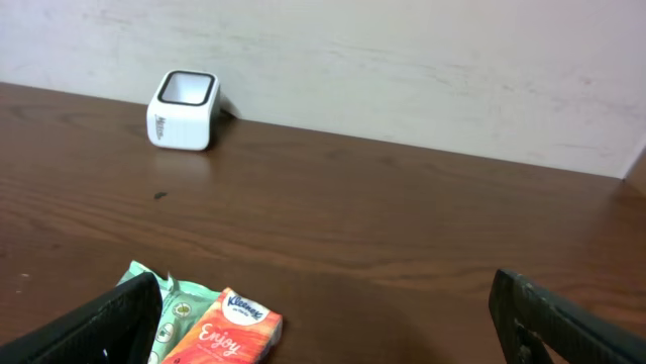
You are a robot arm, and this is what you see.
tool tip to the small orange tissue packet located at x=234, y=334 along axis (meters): 0.081
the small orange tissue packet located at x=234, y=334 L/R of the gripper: left
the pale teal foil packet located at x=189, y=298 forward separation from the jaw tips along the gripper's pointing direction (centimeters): 10.8
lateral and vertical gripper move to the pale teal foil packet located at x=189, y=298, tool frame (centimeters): left by 9.6; down by 10.6
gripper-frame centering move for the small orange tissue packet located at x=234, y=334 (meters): left by 0.057; down by 0.110
